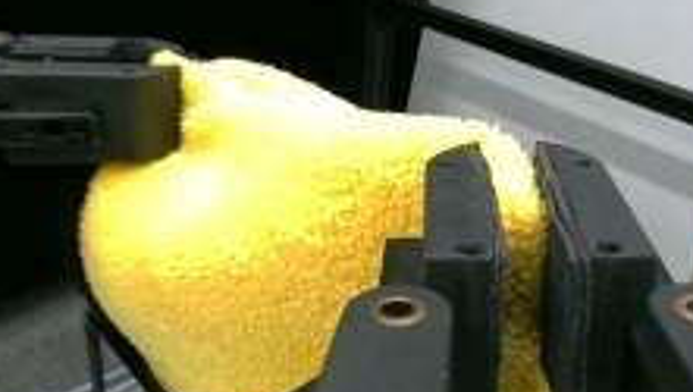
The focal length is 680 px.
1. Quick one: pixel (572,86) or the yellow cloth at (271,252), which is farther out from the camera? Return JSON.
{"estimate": "pixel (572,86)"}
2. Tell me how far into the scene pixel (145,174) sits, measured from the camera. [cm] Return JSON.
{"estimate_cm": 17.8}
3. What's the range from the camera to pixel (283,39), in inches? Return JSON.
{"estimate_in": 60.5}
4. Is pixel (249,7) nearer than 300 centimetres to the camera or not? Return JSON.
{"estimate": true}
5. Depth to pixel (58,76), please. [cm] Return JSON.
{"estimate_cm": 16.4}
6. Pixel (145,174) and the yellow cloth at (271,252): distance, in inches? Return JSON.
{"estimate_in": 1.8}
